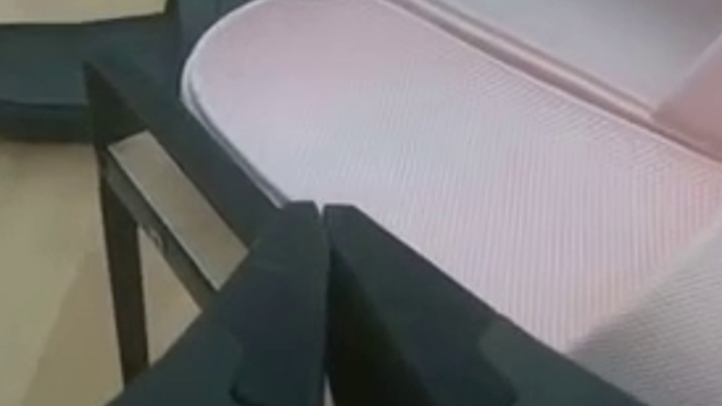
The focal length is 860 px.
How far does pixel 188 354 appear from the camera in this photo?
0.220 ft

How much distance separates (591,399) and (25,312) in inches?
13.71

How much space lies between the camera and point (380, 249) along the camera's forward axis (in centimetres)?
9.1

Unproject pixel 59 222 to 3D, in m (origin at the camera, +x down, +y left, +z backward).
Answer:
(0.010, 0.149, -0.410)

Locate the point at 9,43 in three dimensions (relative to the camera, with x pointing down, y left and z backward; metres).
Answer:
(-0.089, 0.197, -0.453)

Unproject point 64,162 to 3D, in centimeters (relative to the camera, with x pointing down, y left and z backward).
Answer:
(-2.1, 15.7, -43.9)

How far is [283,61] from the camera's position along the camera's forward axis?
0.229 meters

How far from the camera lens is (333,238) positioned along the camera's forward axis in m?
0.094

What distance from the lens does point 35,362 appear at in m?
0.354

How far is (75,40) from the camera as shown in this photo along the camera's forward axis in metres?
0.464

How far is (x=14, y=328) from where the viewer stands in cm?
36.4

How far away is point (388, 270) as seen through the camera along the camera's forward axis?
86 millimetres

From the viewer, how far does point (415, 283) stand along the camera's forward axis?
0.083 m

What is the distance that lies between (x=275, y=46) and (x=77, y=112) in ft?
0.770
